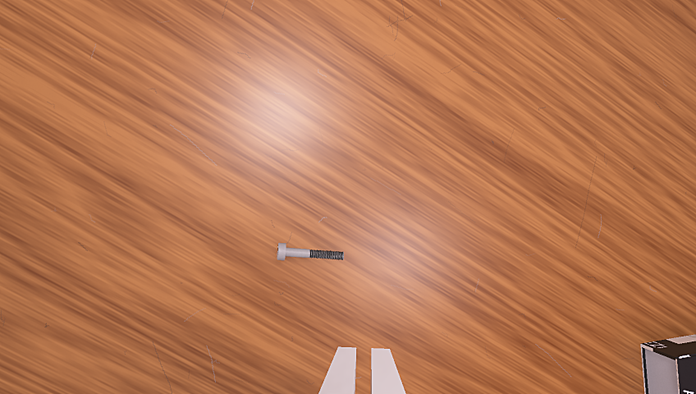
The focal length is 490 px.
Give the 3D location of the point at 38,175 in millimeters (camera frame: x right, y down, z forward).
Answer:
(-157, -11, 251)

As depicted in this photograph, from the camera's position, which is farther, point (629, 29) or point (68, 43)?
point (629, 29)

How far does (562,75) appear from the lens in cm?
30.2

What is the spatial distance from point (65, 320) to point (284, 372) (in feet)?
0.383

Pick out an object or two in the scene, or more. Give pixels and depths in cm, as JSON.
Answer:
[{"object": "bolt", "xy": [307, 253], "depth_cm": 26.8}]

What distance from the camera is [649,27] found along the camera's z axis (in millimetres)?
313

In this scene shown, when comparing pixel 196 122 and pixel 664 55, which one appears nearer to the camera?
pixel 196 122

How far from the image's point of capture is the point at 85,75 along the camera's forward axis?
0.255 meters

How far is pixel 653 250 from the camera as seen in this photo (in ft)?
1.030

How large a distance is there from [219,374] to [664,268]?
281 mm

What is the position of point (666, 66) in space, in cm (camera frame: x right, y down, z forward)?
(20.3, -8.3, 31.5)

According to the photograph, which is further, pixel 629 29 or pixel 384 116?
pixel 629 29

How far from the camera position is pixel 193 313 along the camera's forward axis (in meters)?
0.265

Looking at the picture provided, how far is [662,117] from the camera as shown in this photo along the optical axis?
31.5 cm

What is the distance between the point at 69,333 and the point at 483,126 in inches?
9.98

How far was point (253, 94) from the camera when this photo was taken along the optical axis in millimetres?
270

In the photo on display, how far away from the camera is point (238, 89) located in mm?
269

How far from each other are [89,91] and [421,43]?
183 millimetres
